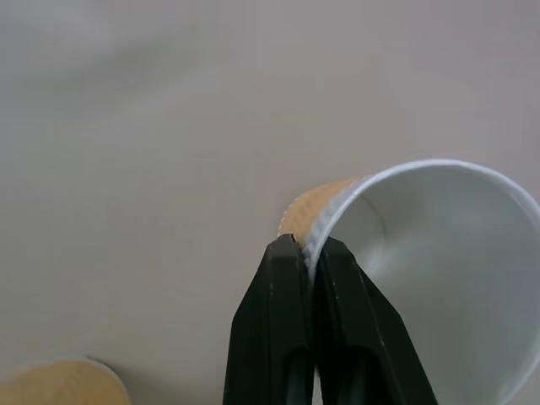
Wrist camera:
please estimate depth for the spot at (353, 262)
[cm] 7.3 centimetres.
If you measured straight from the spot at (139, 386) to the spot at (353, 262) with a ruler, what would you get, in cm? 14.9 centimetres.
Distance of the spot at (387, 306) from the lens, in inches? 2.6 inches.
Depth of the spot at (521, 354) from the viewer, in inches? 3.1 inches.
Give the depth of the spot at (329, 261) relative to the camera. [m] 0.073 metres.
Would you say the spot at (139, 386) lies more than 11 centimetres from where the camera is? Yes.
